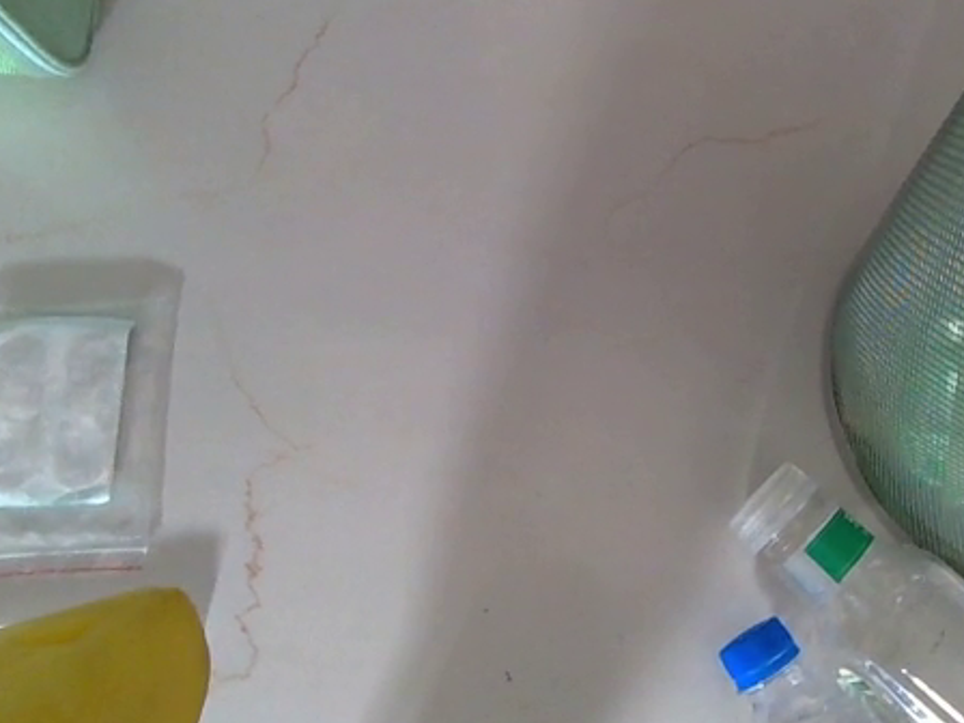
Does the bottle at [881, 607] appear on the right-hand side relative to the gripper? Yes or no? yes
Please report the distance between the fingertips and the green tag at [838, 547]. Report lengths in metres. 0.277 m
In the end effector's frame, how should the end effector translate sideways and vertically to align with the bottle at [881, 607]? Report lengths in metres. 0.110 m right; 0.181 m down
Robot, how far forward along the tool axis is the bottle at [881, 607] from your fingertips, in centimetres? 18.6 cm
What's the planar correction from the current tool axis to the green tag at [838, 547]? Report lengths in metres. 0.094 m right; 0.164 m down
